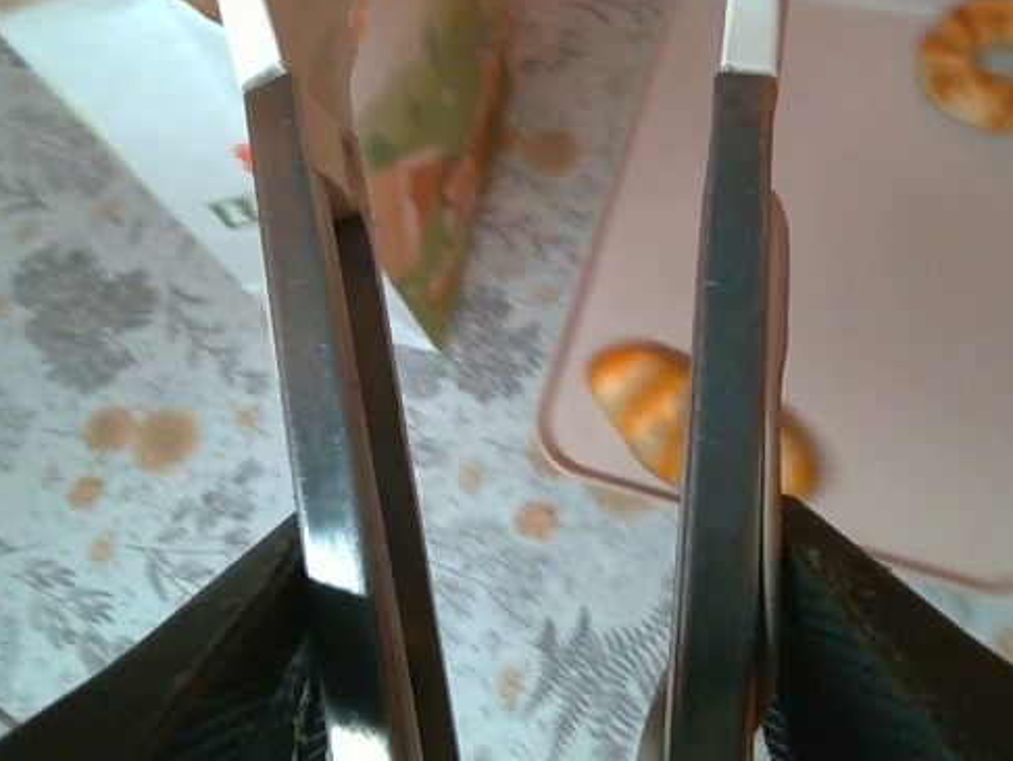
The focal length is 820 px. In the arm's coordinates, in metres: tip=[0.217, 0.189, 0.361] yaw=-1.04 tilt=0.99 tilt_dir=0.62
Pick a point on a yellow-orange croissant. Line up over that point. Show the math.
Yellow-orange croissant: pixel (638, 380)
Spot straight below the gripper: (638, 679)
Error right in the image ≈ 0.011 m
Error up in the image ≈ 0.142 m
Image right, in the arm's axes = (cos(yaw), sin(yaw)) = (cos(-1.04), sin(-1.04)) = (0.506, -0.862)
Image up, in the arm's axes = (-sin(yaw), cos(yaw)) = (0.862, 0.506)
Move = error right * image right + error up * image up = 0.011 * (0.506, -0.862) + 0.142 * (0.862, 0.506) = (0.128, 0.062) m
Goal = tip + move = (0.217, 0.189) + (0.128, 0.062) = (0.345, 0.251) m
Distance to move = sqrt(0.128^2 + 0.062^2) = 0.142 m
Already lined up (within 0.02 m)? 0.142 >= 0.02, so no
